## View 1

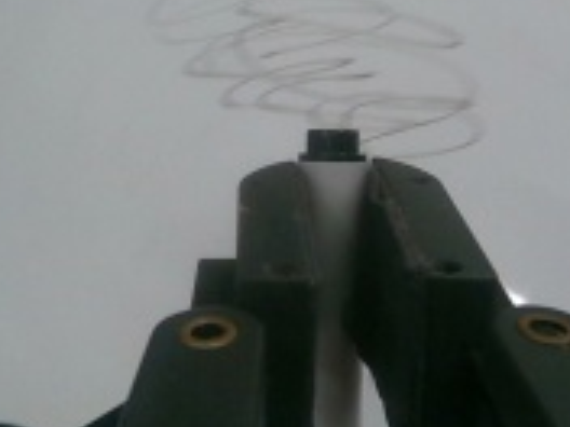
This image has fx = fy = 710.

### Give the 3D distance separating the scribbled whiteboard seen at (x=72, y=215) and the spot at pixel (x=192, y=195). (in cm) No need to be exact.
The vector from the scribbled whiteboard seen at (x=72, y=215) to the spot at pixel (x=192, y=195) has a length of 5 centimetres.

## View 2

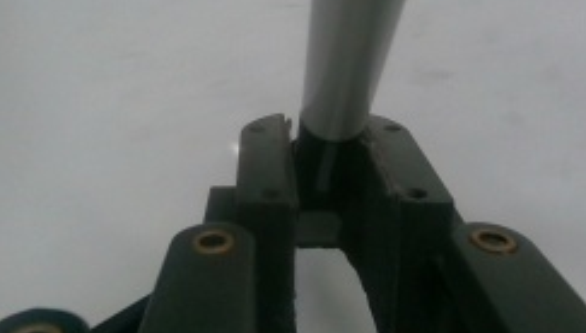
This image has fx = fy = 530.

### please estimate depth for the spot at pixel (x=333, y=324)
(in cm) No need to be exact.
Looking through the camera, the spot at pixel (x=333, y=324) is about 12 centimetres away.

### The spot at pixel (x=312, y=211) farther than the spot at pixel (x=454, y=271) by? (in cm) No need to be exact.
Compared with the spot at pixel (x=454, y=271), the spot at pixel (x=312, y=211) is farther from the lens by 3 centimetres.

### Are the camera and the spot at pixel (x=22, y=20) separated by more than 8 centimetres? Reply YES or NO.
YES.

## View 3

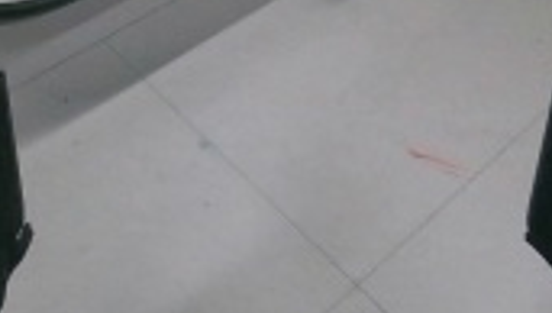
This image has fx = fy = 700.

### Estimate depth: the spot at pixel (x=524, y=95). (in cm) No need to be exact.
Seen from the camera, the spot at pixel (x=524, y=95) lies at a depth of 20 centimetres.

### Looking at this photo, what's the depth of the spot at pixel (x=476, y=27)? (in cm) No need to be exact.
The distance from the camera to the spot at pixel (x=476, y=27) is 21 centimetres.

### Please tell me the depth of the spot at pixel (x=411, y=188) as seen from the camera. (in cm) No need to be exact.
In camera coordinates, the spot at pixel (x=411, y=188) has a depth of 17 centimetres.

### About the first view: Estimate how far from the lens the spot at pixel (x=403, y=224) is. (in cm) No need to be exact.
The distance from the camera to the spot at pixel (x=403, y=224) is 9 centimetres.

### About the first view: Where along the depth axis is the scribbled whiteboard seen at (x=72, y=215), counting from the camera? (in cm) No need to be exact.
The distance from the camera to the scribbled whiteboard seen at (x=72, y=215) comes out to 28 centimetres.

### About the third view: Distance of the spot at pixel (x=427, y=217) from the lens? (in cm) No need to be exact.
The range from the camera to the spot at pixel (x=427, y=217) is 17 centimetres.

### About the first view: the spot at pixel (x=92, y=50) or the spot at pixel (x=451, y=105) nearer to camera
Of the spot at pixel (x=92, y=50) and the spot at pixel (x=451, y=105), the one in front from the camera's view is the spot at pixel (x=451, y=105).

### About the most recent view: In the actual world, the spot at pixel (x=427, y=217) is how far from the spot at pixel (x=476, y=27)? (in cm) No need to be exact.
Measured in 3D, the distance from the spot at pixel (x=427, y=217) to the spot at pixel (x=476, y=27) is 7 centimetres.

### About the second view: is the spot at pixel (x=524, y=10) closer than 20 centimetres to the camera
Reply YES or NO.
YES.

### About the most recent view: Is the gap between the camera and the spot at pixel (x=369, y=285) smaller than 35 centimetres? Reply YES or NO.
YES.

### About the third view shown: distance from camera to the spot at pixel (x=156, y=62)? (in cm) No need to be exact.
The depth of the spot at pixel (x=156, y=62) is 18 centimetres.

